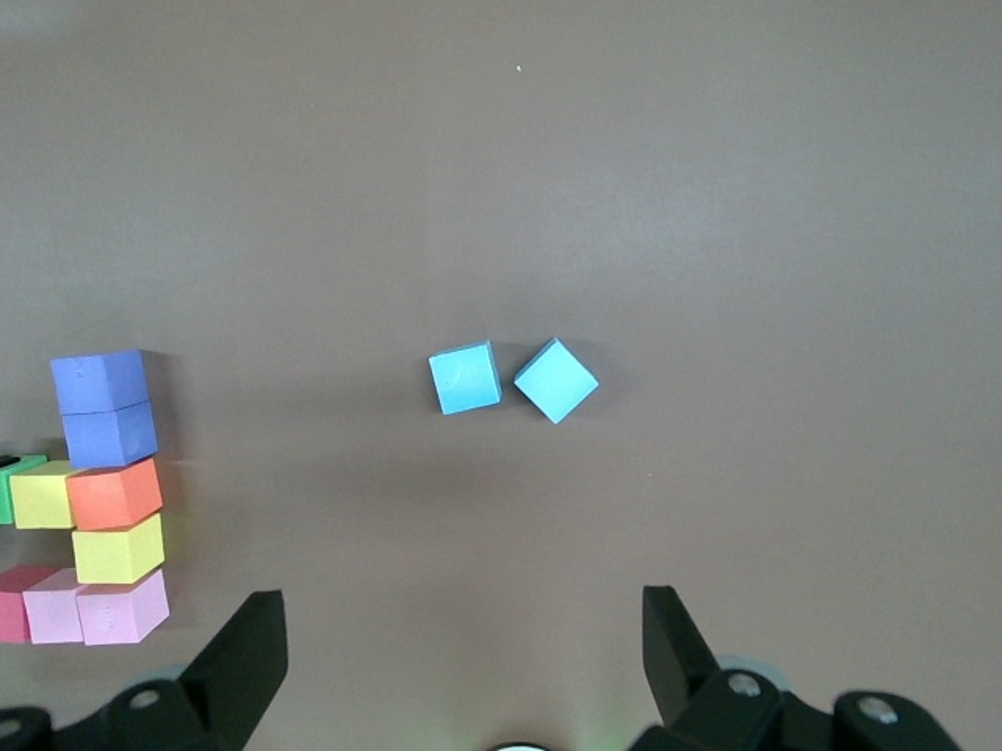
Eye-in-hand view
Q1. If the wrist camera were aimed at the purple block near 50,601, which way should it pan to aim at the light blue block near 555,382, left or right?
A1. Right

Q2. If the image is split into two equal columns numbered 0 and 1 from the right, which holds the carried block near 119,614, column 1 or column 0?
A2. Column 1

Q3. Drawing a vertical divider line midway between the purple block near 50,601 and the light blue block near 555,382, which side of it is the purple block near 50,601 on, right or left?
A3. Left

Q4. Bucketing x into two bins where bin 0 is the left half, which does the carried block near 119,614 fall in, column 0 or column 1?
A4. Column 0

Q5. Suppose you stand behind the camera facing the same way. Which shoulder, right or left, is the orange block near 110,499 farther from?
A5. Right

